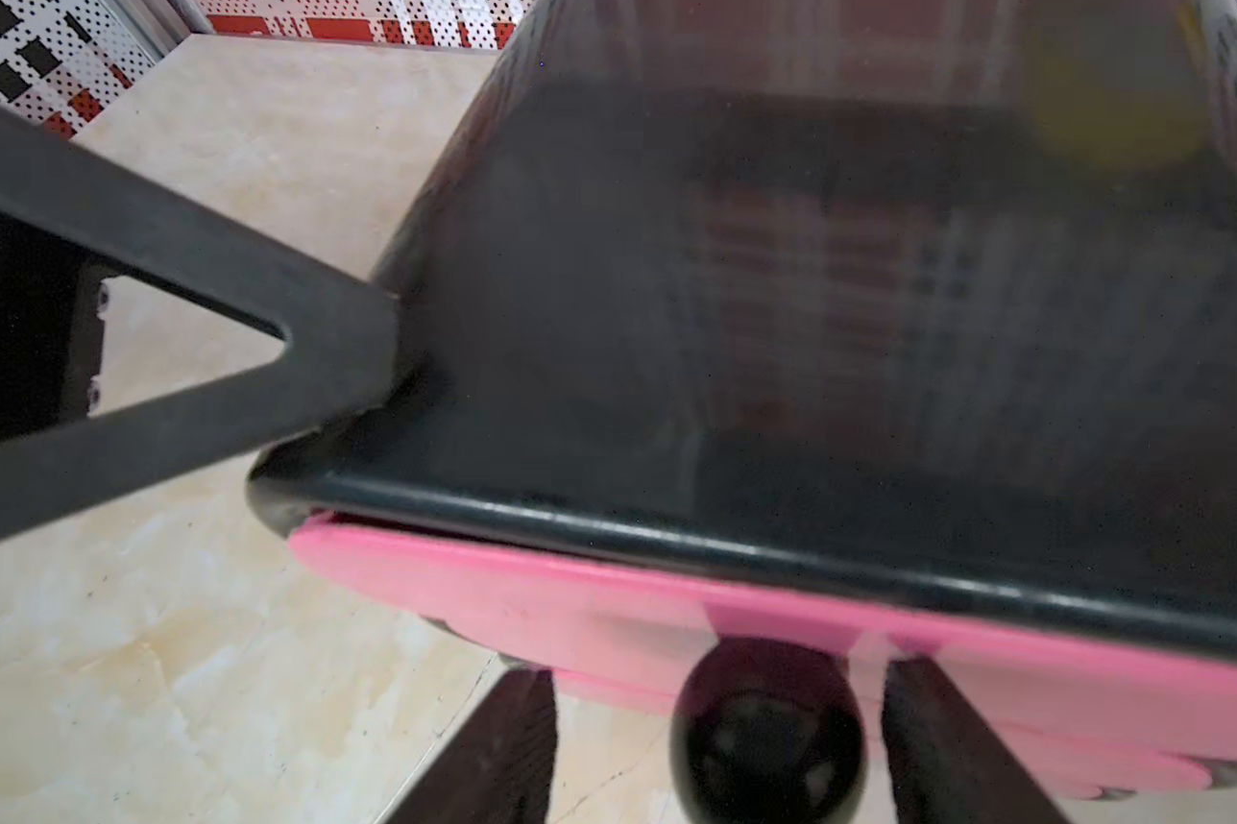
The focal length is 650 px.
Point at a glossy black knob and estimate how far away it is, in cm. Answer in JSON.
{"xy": [765, 714], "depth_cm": 9.4}
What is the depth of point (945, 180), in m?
0.12
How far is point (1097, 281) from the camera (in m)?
0.11
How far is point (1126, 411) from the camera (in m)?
0.10
